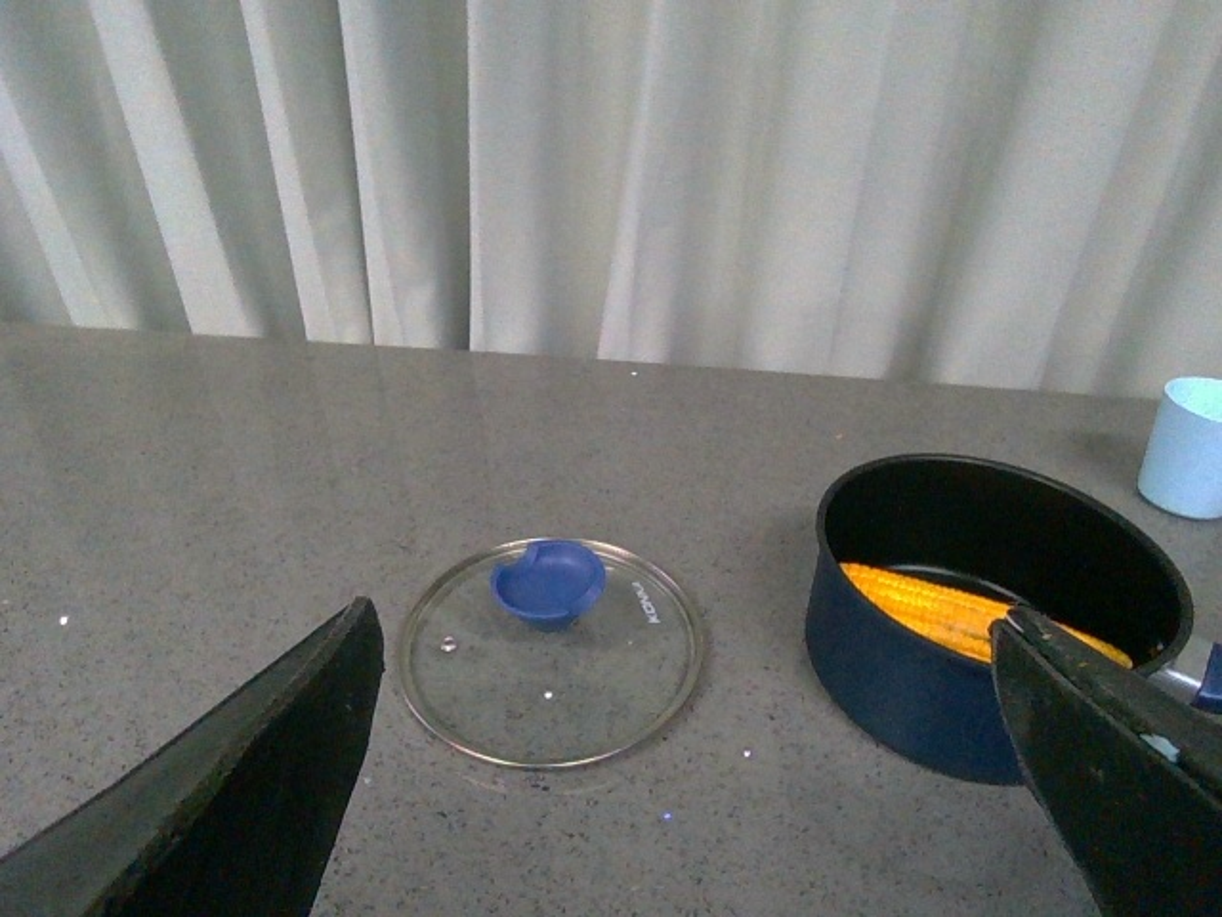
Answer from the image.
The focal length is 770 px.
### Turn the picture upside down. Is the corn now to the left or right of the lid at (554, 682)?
left

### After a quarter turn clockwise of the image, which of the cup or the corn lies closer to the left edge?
the corn

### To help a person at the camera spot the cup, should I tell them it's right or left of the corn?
right

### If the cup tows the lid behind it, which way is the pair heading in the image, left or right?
right

